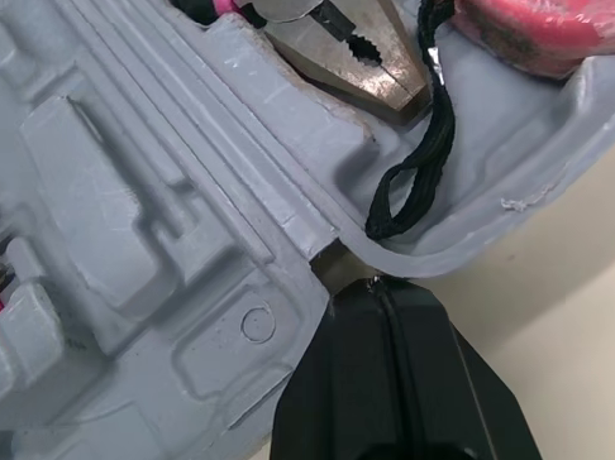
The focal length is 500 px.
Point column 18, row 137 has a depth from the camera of 143 mm.
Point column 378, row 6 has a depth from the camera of 115 mm.
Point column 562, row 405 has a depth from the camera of 92 mm.
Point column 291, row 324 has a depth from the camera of 107 mm.
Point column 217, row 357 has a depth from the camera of 110 mm.
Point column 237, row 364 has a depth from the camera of 109 mm.
